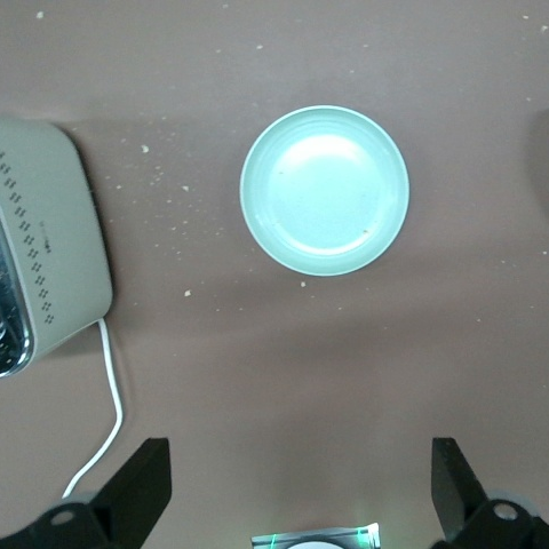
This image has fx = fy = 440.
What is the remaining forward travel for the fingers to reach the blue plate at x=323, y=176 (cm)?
About 38.8 centimetres.
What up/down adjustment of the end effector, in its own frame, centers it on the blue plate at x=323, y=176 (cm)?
Move 15.3 centimetres up.
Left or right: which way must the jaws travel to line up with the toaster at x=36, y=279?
Going by the photo, left.
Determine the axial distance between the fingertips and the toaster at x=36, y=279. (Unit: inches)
10.1 inches forward.
